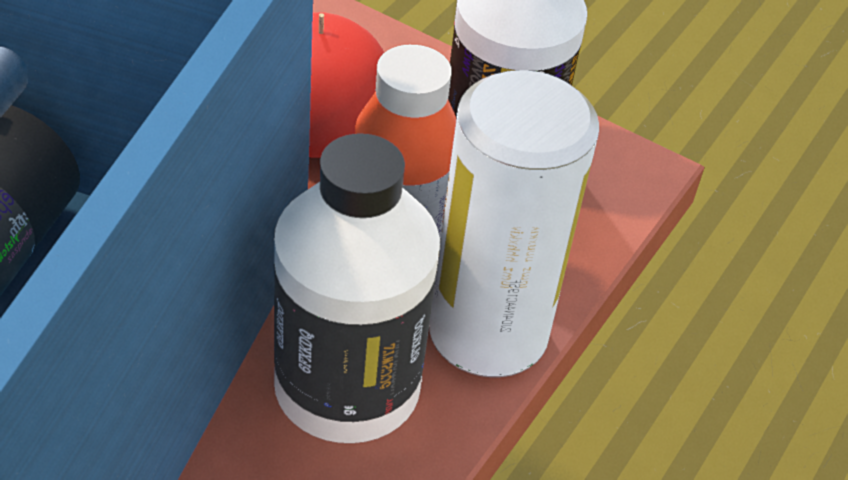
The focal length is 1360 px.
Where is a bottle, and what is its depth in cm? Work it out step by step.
Location: (353, 295)
Endpoints: (274, 285), (433, 291)
Apparent size = √((433 − 274)² + (291 − 285)²) = 159 px
Physical size ≈ 6.0 cm
Depth = focal length × physical size / apparent size = 1360 × 6.0 / 159 = 51.3 cm
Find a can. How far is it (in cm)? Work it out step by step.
Location: (509, 219)
Endpoints: (445, 209), (572, 238)
Apparent size = √((572 − 445)² + (238 − 209)²) = 130 px
Physical size ≈ 5.1 cm
Depth = focal length × physical size / apparent size = 1360 × 5.1 / 130 = 53.4 cm
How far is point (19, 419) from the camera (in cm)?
37.4
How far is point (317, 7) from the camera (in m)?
0.747
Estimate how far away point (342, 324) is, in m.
0.500
